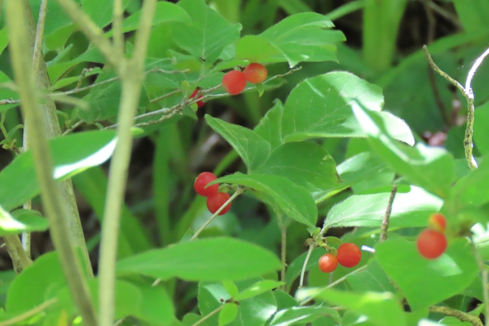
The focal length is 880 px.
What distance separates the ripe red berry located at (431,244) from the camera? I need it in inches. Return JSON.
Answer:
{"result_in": 8.2}
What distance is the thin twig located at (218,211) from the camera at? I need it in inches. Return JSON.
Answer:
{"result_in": 11.1}
